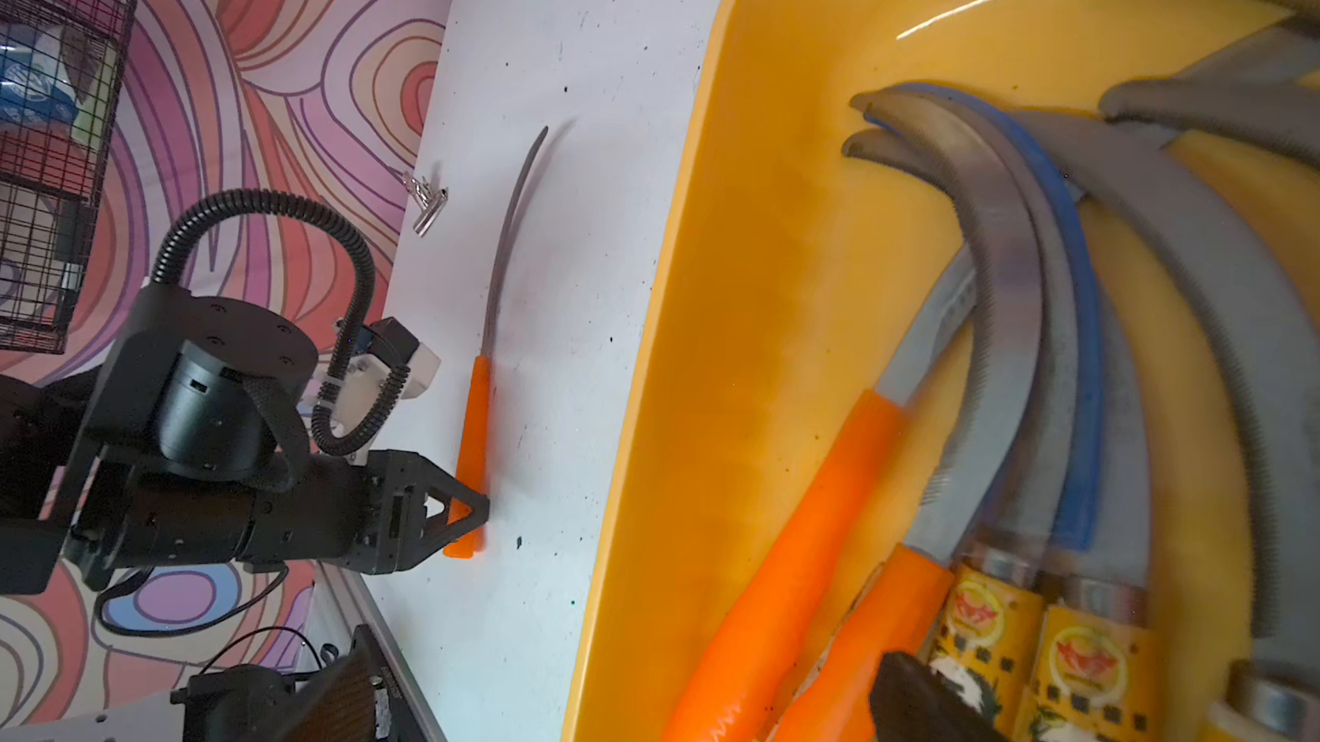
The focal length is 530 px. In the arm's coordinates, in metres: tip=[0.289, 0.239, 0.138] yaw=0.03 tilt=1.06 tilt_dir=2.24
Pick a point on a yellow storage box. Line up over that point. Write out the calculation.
Yellow storage box: at (632, 484)
Going straight down, the gripper lands at: (858, 640)
Offset right in the picture ≈ -0.059 m
Offset up in the picture ≈ 0.045 m
Picture right, in the arm's axes = (cos(yaw), sin(yaw)) = (cos(0.03), sin(0.03)) = (1.000, 0.030)
Picture up, in the arm's axes = (-sin(yaw), cos(yaw)) = (-0.030, 1.000)
Move = offset right × picture right + offset up × picture up = -0.059 × (1.000, 0.030) + 0.045 × (-0.030, 1.000) = (-0.060, 0.043) m
Goal = tip + move = (0.289, 0.239) + (-0.060, 0.043) = (0.229, 0.282) m
Distance to move = √((-0.060)² + 0.043²) = 0.074 m
Lined up already (within 0.02 m)? 0.074 ≥ 0.02, so no
